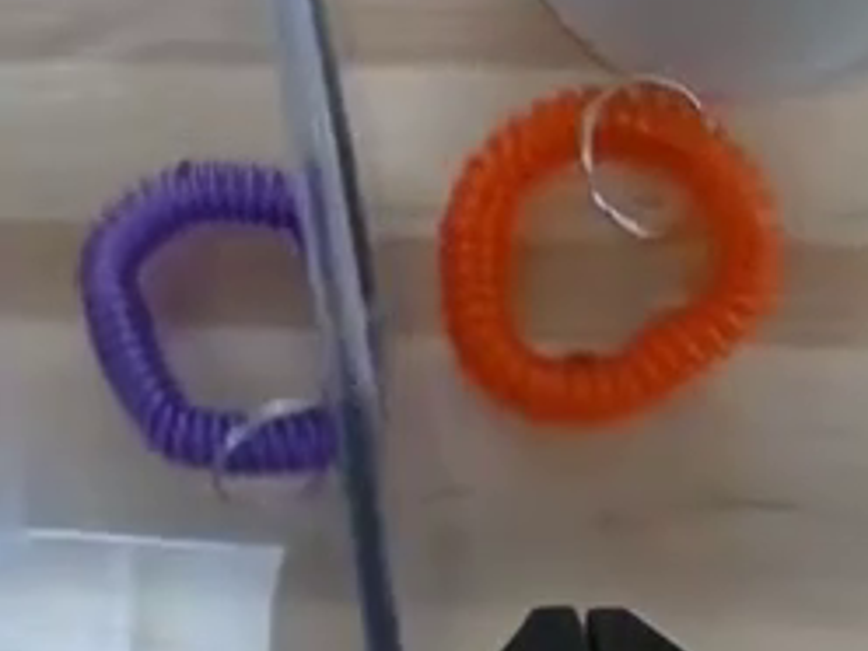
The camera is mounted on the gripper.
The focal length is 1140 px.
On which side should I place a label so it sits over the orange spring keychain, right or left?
right
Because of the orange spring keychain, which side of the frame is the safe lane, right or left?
left
